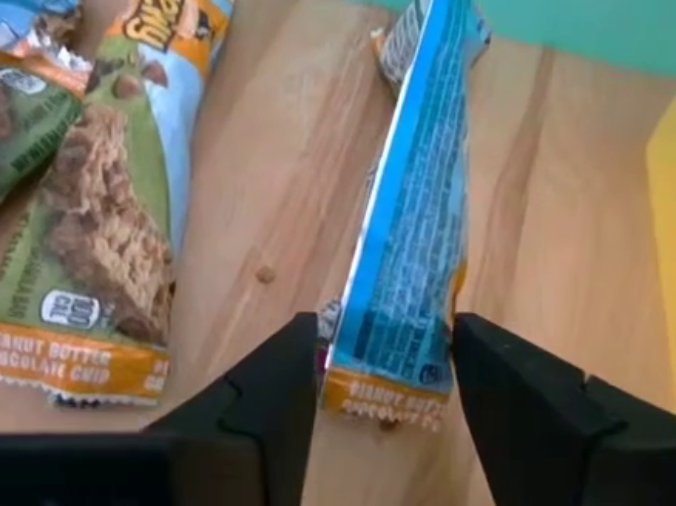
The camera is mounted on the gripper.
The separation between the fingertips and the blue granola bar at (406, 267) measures 14 mm.
